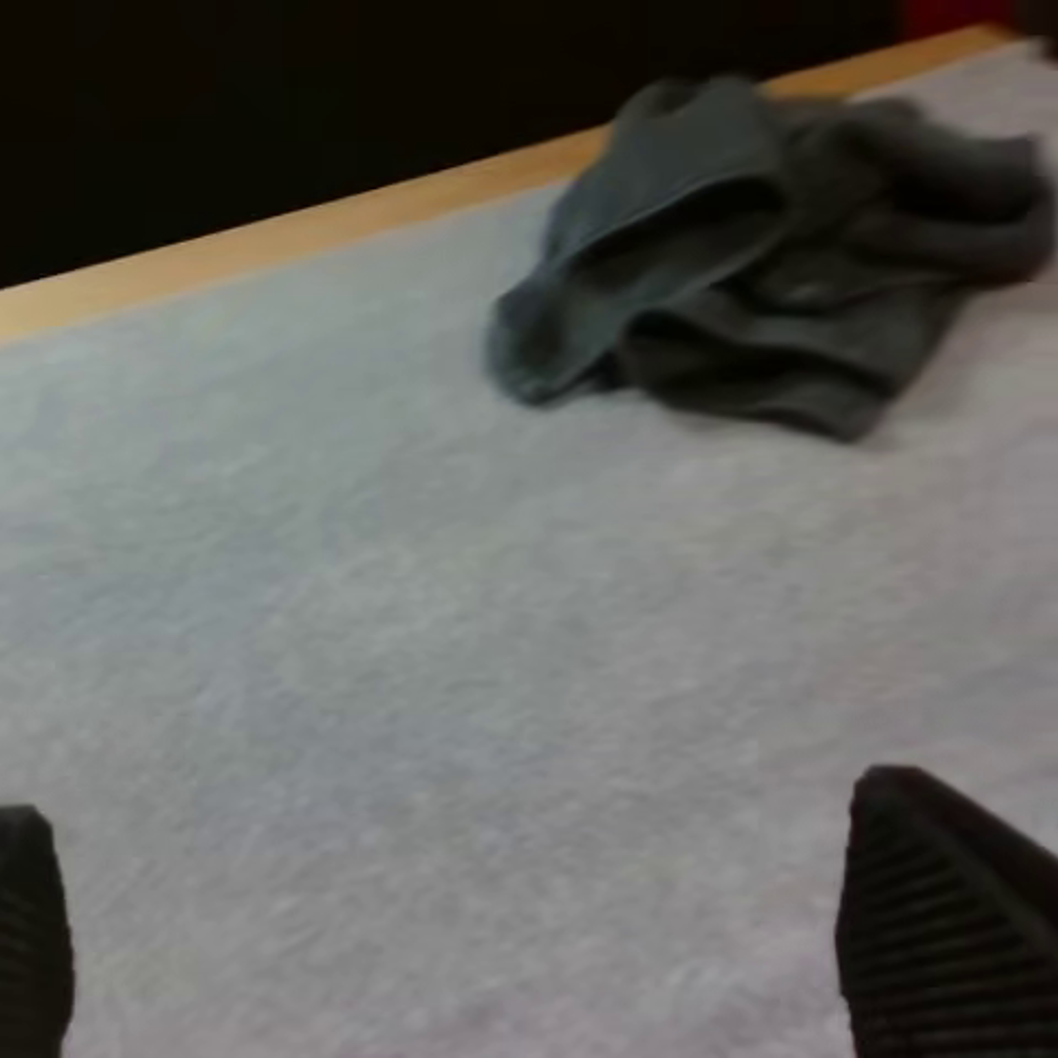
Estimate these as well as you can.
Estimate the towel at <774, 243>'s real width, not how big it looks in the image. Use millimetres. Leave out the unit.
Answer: 217
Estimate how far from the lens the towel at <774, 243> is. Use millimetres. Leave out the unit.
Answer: 573
